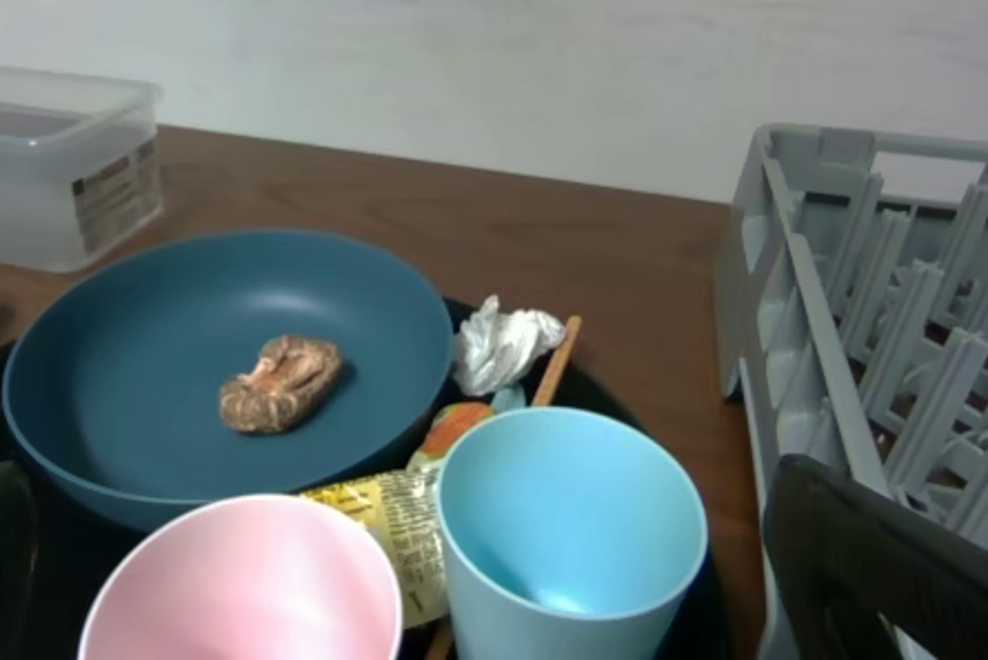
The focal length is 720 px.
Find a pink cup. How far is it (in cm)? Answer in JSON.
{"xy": [260, 578], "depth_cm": 21.2}
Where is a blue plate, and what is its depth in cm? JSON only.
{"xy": [127, 356], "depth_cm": 37.9}
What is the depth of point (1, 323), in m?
0.43
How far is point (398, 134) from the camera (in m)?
0.66
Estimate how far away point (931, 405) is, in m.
0.28
